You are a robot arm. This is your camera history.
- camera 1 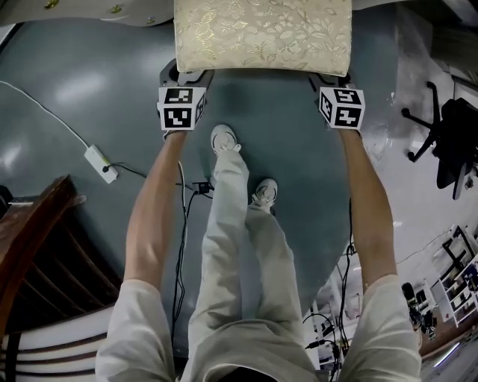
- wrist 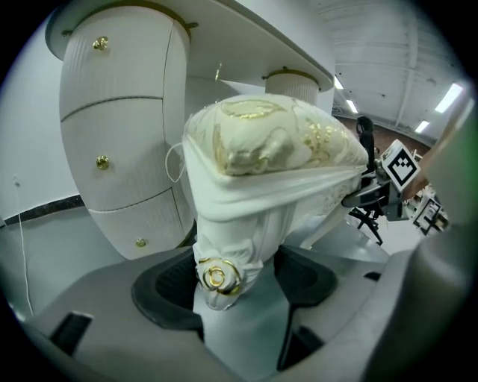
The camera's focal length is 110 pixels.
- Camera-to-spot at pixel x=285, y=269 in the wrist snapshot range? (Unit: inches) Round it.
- 3 inches
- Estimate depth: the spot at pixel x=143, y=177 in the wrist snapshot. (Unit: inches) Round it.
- 8 inches
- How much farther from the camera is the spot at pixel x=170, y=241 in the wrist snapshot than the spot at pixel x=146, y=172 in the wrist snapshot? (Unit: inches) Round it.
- 4 inches
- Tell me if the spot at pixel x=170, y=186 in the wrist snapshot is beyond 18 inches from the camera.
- no
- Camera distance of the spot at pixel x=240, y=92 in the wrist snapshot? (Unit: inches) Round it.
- 25 inches
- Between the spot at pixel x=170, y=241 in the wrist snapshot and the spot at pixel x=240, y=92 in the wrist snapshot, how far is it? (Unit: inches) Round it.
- 37 inches
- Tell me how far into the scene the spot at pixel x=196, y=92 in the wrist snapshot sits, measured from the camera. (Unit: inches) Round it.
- 21 inches
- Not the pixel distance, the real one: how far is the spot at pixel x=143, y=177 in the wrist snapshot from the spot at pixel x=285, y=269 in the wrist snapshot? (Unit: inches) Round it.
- 12 inches
